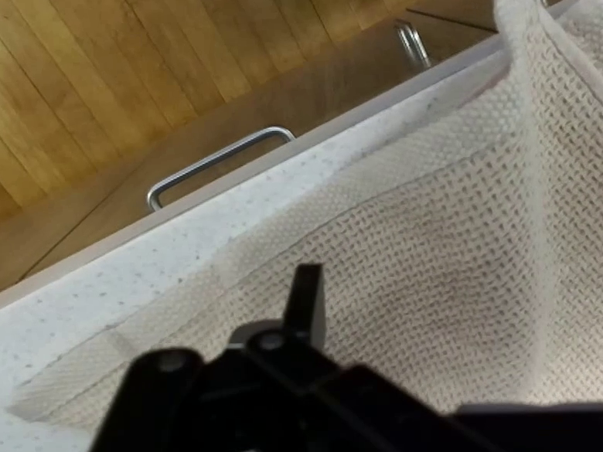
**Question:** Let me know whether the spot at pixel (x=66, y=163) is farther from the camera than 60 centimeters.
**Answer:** Yep

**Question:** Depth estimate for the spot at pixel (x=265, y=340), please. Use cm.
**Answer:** 11.3 centimeters

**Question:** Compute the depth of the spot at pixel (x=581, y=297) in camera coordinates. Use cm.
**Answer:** 26.1 centimeters

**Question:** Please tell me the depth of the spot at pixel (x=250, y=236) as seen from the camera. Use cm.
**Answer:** 24.9 centimeters

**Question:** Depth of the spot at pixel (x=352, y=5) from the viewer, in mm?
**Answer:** 1018 millimeters

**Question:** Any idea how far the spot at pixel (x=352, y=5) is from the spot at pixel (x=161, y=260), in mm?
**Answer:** 872 millimeters

